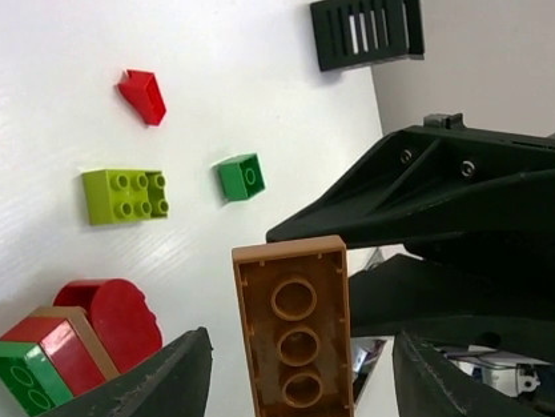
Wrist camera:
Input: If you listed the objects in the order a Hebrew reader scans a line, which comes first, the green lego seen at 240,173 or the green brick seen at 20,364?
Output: the green lego
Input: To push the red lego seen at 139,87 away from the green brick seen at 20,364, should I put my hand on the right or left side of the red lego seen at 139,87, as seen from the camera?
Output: left
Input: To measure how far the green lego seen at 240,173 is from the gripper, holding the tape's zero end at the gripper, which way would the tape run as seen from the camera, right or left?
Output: left
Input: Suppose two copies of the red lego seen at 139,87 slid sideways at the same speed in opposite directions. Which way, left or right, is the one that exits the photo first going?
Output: left
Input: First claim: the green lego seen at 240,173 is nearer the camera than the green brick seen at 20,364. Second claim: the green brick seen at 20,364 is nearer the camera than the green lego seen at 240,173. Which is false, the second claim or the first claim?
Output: the first claim
